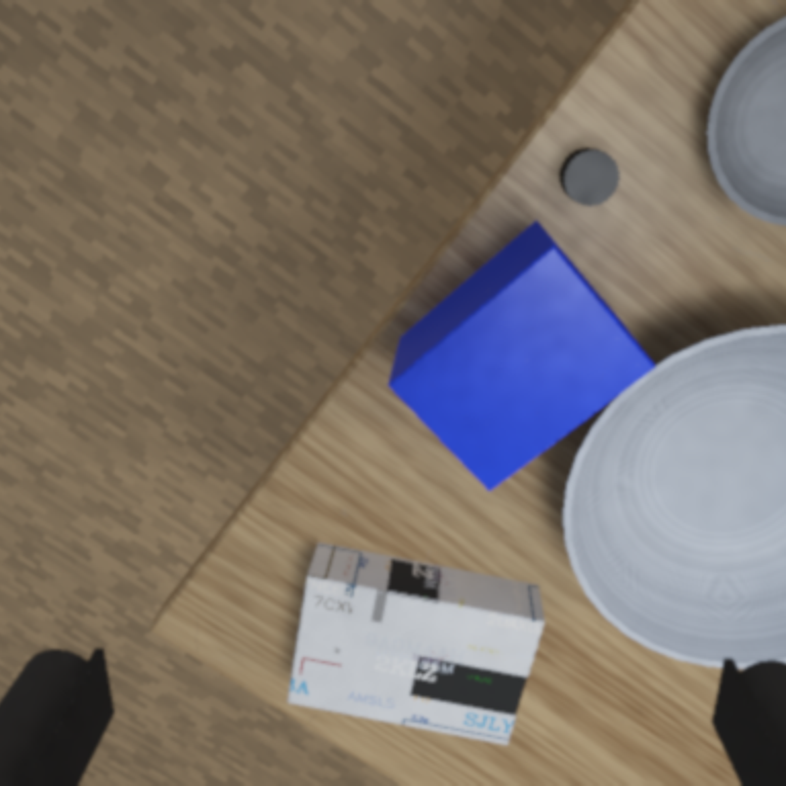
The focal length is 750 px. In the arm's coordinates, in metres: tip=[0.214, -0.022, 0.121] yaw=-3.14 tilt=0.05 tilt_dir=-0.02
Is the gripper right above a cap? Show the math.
Cap: at (588, 177)
Spot straight below the gripper: (439, 363)
Error right in the image ≈ 0.057 m
Error up in the image ≈ 0.065 m
Image right, in the arm's axes = (cos(yaw), sin(yaw)) = (cos(-3.14), sin(-3.14)) = (-1.000, -0.002)
Image up, in the arm's axes = (-sin(yaw), cos(yaw)) = (0.002, -1.000)
Move = error right × image right + error up × image up = 0.057 × (-1.000, -0.002) + 0.065 × (0.002, -1.000) = (-0.057, -0.065) m
Target = tip + move = (0.214, -0.022) + (-0.057, -0.065) = (0.157, -0.087) m
Length of the move = √((-0.057)² + (-0.065)²) = 0.086 m
Lined up (within 0.02 m)? 0.086 ≥ 0.02, so no
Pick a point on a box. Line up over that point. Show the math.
Box: at (414, 643)
Spot straight below the gripper: (439, 363)
Error right in the image ≈ -0.009 m
Error up in the image ≈ -0.159 m
Image right, in the arm's axes = (cos(yaw), sin(yaw)) = (cos(-3.14), sin(-3.14)) = (-1.000, -0.002)
Image up, in the arm's axes = (-sin(yaw), cos(yaw)) = (0.002, -1.000)
Move = error right × image right + error up × image up = -0.009 × (-1.000, -0.002) + (-0.159) × (0.002, -1.000) = (0.009, 0.159) m
Target = tip + move = (0.214, -0.022) + (0.009, 0.159) = (0.223, 0.137) m
Length of the move = √(0.009² + 0.159²) = 0.159 m
Lined up to begin with (within 0.02 m)? 0.159 ≥ 0.02, so no
